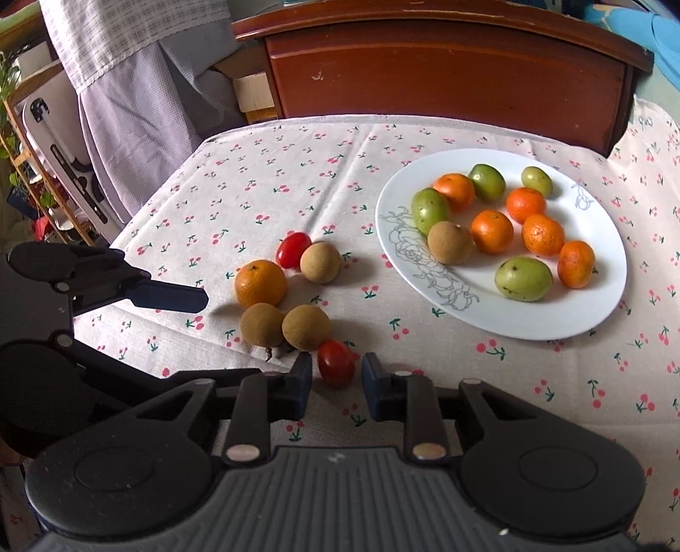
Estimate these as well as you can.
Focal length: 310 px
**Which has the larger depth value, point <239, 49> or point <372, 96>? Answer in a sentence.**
Seen from the camera, of point <239, 49> and point <372, 96> the further one is point <239, 49>.

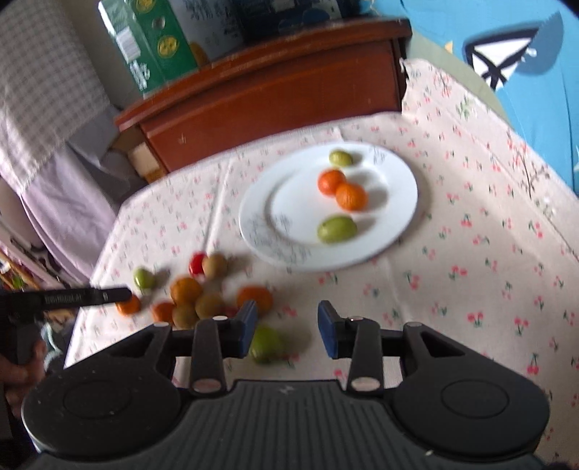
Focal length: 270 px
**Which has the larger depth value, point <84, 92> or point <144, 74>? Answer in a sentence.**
Seen from the camera, of point <84, 92> and point <144, 74> the further one is point <84, 92>.

